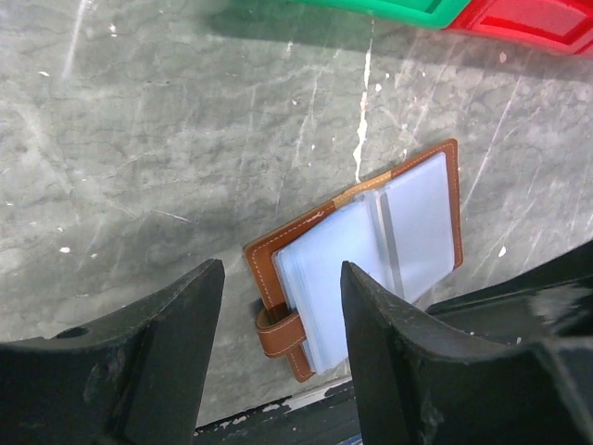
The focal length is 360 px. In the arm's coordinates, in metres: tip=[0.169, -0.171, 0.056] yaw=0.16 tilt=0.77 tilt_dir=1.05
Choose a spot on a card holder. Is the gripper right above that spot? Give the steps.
Card holder: pixel (375, 206)
Spot straight below the gripper: (252, 238)
Error right in the image ≈ 0.075 m
Error up in the image ≈ 0.009 m
Image right, in the arm's axes = (cos(yaw), sin(yaw)) = (cos(0.16), sin(0.16)) = (0.987, 0.159)
Image up, in the arm's axes = (-sin(yaw), cos(yaw)) = (-0.159, 0.987)
Move = error right × image right + error up × image up = 0.075 × (0.987, 0.159) + 0.009 × (-0.159, 0.987) = (0.073, 0.021) m
New position = tip + move = (0.169, -0.171) + (0.073, 0.021) = (0.242, -0.150) m
Length of the move = √(0.073² + 0.021²) = 0.076 m
Lined up (within 0.02 m)? 0.076 ≥ 0.02, so no
